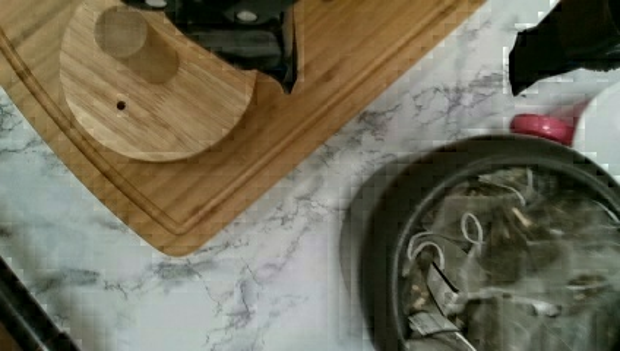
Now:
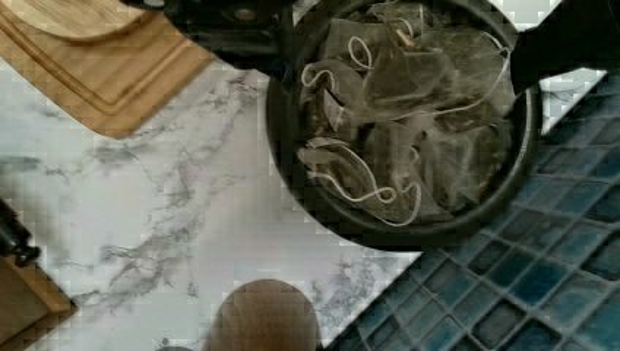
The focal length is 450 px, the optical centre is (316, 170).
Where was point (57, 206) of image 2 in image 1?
[114, 323]
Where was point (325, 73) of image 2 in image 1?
[430, 246]
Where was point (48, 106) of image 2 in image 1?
[114, 219]
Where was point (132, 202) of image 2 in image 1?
[190, 321]
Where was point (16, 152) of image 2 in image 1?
[76, 265]
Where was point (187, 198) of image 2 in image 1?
[247, 318]
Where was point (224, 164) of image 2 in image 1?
[287, 284]
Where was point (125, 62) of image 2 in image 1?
[196, 180]
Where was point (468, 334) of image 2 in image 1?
out of view
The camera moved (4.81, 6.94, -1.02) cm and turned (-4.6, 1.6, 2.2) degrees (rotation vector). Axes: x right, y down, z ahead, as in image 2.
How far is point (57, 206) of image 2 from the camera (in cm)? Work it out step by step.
In image 1: (114, 323)
Lens distortion: small
With the camera's turn undone = (114, 323) rotated by (4.6, -1.6, -2.2) degrees = (109, 293)
Disparity in y = 293 - 206 = 87 px
Pixels from centre = 293 - 170 = 123 px
Depth = (focal length × move down - pixels from centre × move ahead) / disparity = (450 × 6.94 - 123 × (-1.02)) / 87 = (3123 - (-125.46)) / 87 = 3248.46 / 87 = 37.3 cm
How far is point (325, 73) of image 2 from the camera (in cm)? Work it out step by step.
In image 1: (430, 246)
Lens distortion: small
With the camera's turn undone = (430, 246) rotated by (4.6, -1.6, -2.2) degrees = (418, 205)
Disparity in y = 205 - 73 = 132 px
Pixels from centre = 205 - 170 = 35 px
Depth = (focal length × move down - pixels from centre × move ahead) / disparity = (450 × 6.94 - 35 × (-1.02)) / 132 = (3123 - (-35.7)) / 132 = 3158.7 / 132 = 23.9 cm
